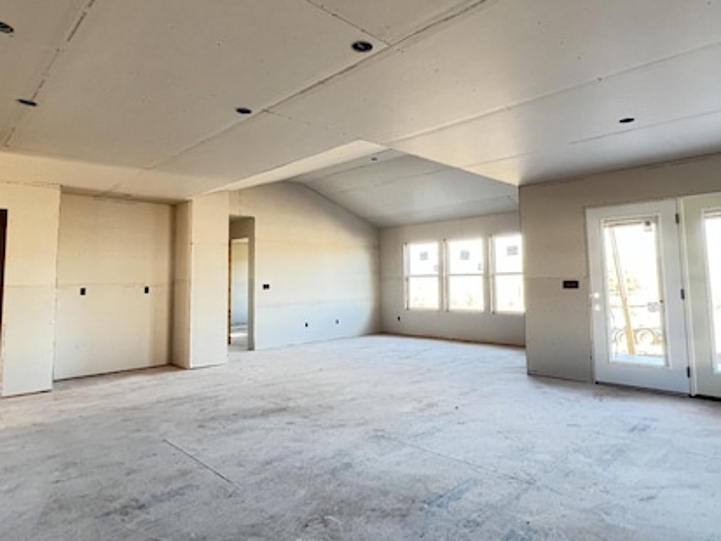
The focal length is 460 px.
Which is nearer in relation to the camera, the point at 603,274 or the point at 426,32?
the point at 426,32

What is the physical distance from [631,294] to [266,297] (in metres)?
6.26

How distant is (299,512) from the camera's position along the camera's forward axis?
8.77 ft

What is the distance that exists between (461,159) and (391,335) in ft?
21.2

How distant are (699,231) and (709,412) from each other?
6.10ft

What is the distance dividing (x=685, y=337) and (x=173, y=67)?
18.2 ft

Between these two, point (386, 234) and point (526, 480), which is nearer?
point (526, 480)

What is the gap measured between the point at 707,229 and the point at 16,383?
26.4 ft

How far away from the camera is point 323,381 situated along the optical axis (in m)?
6.06

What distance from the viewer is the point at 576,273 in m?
5.83

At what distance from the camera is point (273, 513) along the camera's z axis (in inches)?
105

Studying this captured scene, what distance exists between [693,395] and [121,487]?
5.44 meters

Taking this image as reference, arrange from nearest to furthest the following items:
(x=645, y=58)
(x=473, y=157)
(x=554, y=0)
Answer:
1. (x=554, y=0)
2. (x=645, y=58)
3. (x=473, y=157)

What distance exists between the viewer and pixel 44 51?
2.50m

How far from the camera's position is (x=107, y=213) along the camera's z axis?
270 inches

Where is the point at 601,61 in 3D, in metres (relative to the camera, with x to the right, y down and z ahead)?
(1.47, -1.27, 2.68)

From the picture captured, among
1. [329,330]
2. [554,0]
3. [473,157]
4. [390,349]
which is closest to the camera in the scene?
[554,0]

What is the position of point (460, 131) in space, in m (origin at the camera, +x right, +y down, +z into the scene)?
(0.90, -1.26, 4.02)

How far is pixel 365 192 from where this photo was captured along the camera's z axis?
9.53m

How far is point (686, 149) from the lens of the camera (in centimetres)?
458

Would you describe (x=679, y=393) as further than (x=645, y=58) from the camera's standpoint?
Yes

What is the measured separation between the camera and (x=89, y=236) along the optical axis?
264 inches

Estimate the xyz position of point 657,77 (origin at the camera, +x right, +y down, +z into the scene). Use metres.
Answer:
(1.96, -1.28, 2.91)
